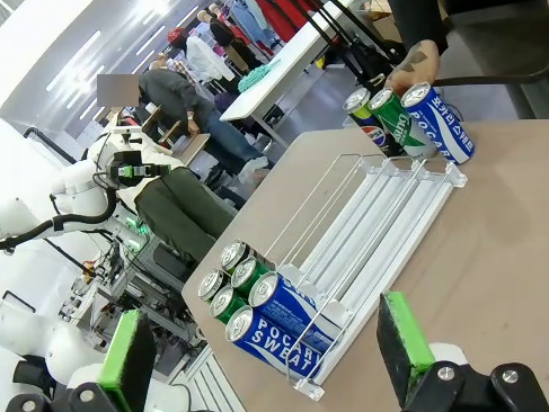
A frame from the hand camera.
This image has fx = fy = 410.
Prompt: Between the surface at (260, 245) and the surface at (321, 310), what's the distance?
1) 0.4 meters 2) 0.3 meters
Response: 1

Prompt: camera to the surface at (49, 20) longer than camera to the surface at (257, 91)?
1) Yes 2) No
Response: 1

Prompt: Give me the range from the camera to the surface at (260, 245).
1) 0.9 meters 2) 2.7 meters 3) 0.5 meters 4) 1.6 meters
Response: 1

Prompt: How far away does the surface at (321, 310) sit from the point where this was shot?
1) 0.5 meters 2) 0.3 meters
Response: 1

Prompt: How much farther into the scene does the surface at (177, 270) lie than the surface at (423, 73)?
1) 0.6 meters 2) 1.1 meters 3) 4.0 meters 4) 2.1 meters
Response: 4

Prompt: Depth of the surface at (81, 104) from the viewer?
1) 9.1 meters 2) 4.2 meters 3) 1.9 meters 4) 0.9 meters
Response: 2

